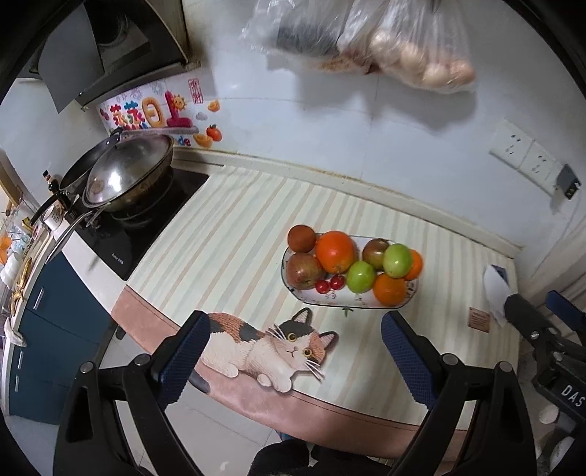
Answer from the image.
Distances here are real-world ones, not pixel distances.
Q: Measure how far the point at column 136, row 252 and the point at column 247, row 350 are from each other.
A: around 39.3 centimeters
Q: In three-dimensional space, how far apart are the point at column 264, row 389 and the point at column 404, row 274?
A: around 31.0 centimeters
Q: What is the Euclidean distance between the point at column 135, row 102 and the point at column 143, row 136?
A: around 26.6 centimeters
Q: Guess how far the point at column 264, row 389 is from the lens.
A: around 32.5 centimeters
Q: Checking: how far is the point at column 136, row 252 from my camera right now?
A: around 48.5 centimeters
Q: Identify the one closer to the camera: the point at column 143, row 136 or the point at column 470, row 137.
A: the point at column 470, row 137
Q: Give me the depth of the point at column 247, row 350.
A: around 36.5 centimeters
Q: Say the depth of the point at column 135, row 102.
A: around 54.1 centimeters
